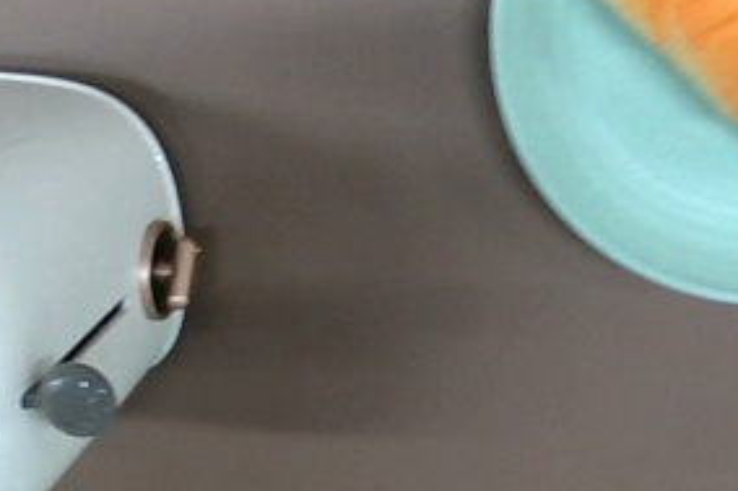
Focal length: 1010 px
The button is roughly twenty-four millimetres across.
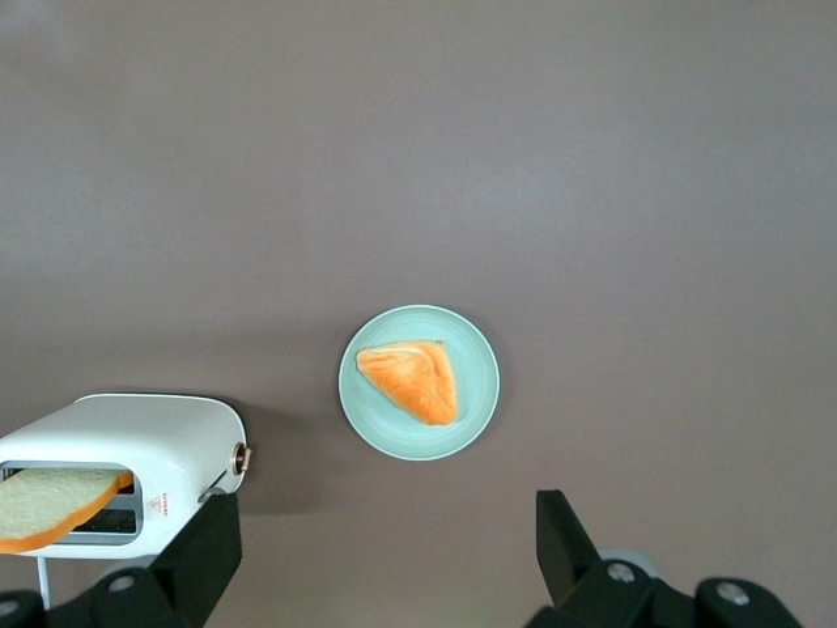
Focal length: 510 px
The pale green plate is roughly two hundred two millimetres across.
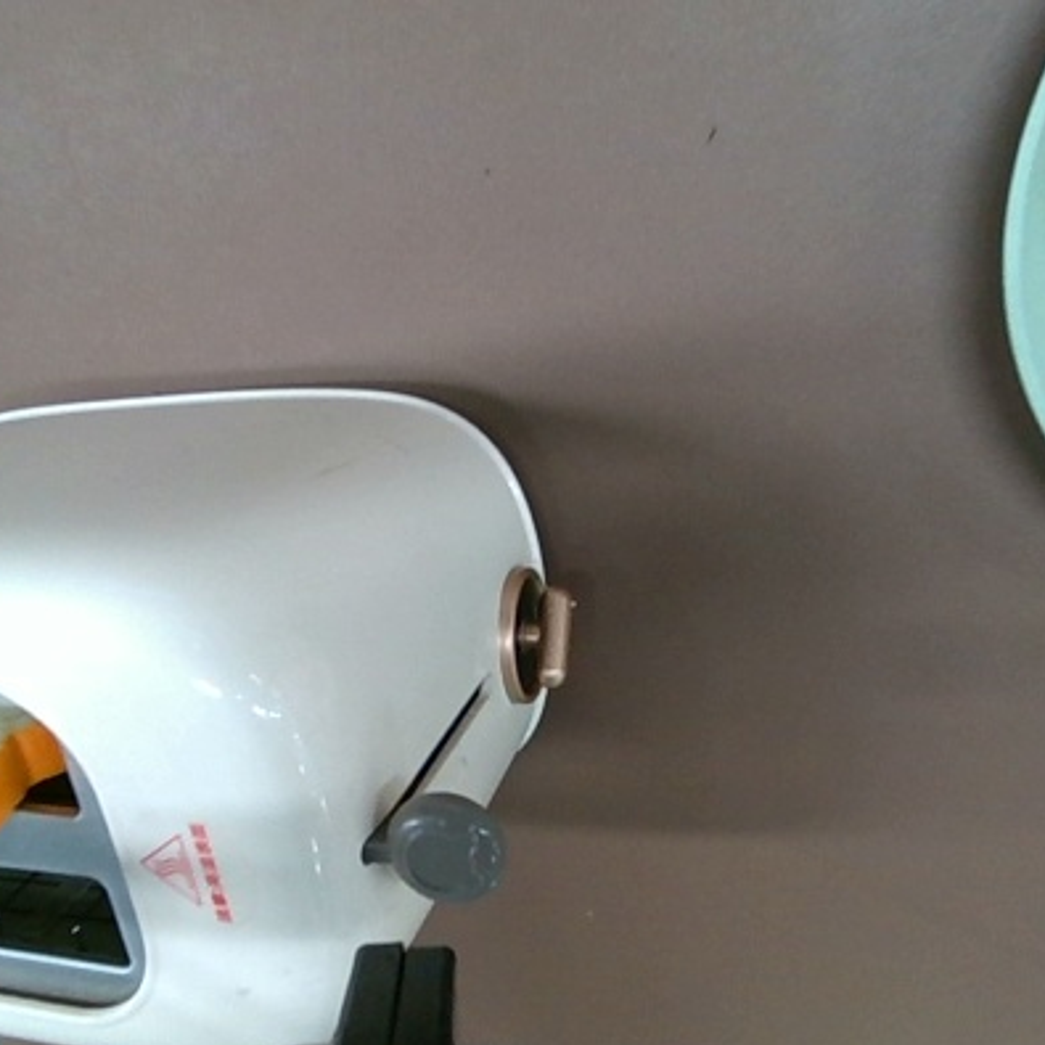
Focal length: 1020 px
The toaster button is roughly twenty-four millimetres across.
